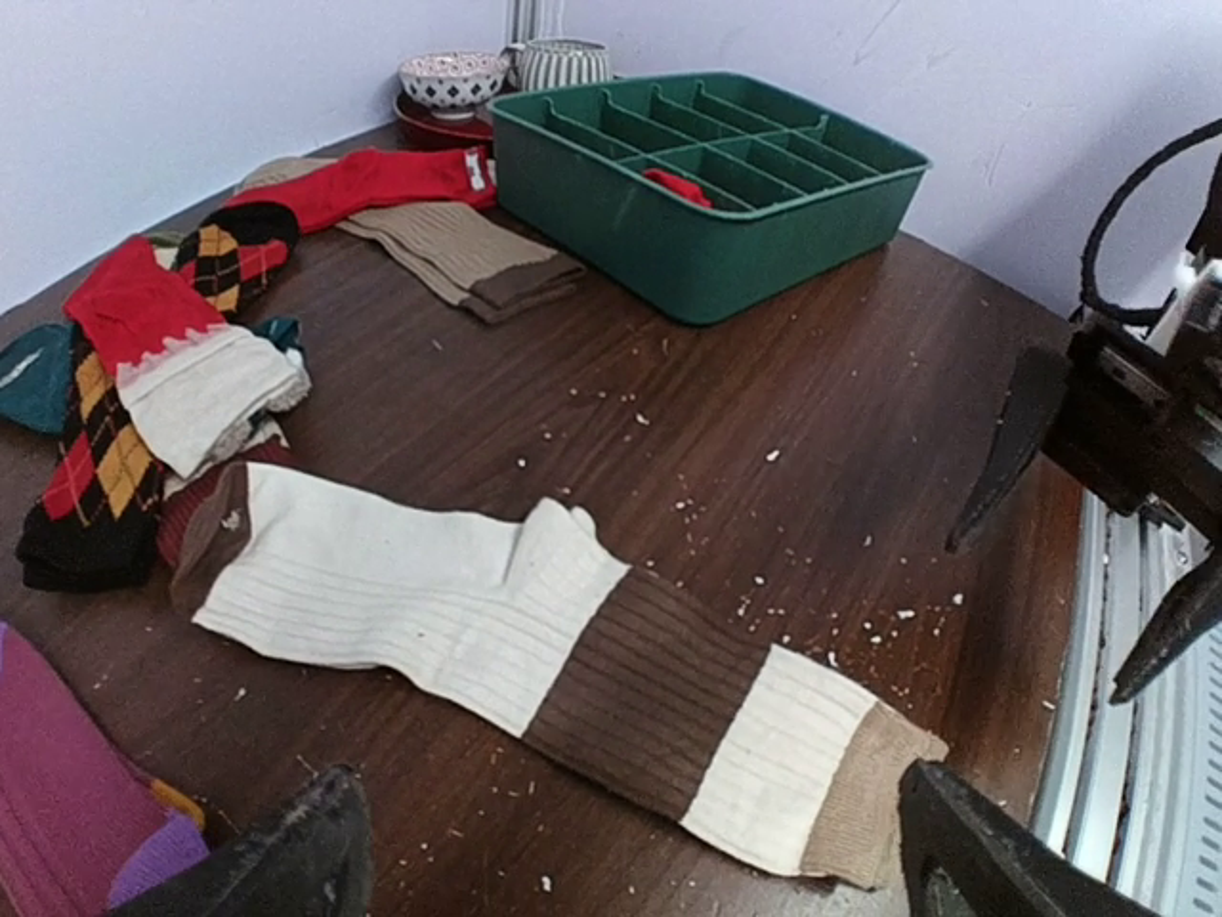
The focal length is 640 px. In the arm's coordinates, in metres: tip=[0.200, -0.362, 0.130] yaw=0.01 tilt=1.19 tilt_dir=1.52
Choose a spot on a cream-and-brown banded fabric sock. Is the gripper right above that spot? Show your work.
Cream-and-brown banded fabric sock: at (749, 744)
Where the gripper would land: (585, 886)
Error right in the picture ≈ 0.057 m
Error up in the picture ≈ 0.050 m
Picture right, in the arm's axes = (cos(yaw), sin(yaw)) = (cos(0.01), sin(0.01)) = (1.000, 0.010)
Picture up, in the arm's axes = (-sin(yaw), cos(yaw)) = (-0.010, 1.000)
Move = error right * picture right + error up * picture up = 0.057 * (1.000, 0.010) + 0.050 * (-0.010, 1.000) = (0.057, 0.051) m
New position = tip + move = (0.200, -0.362) + (0.057, 0.051) = (0.257, -0.311) m
Distance to move = sqrt(0.057^2 + 0.051^2) = 0.076 m
Lined up (within 0.02 m)? 0.076 >= 0.02, so no
